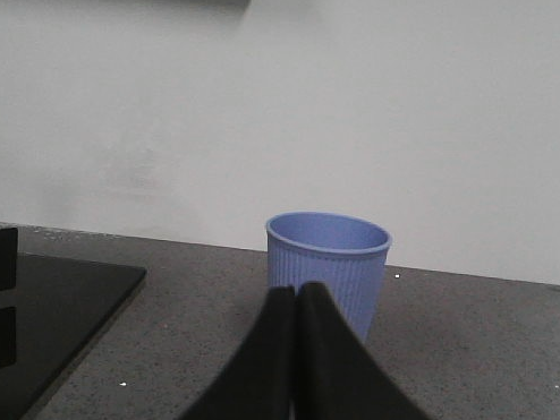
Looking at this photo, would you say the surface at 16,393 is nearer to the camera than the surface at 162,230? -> Yep
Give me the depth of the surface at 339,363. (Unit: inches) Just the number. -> 3.1
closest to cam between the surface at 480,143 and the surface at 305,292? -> surface at 305,292
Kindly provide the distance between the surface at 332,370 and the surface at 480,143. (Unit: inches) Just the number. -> 22.0
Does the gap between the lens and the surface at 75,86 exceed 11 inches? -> Yep
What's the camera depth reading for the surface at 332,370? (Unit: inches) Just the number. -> 3.0
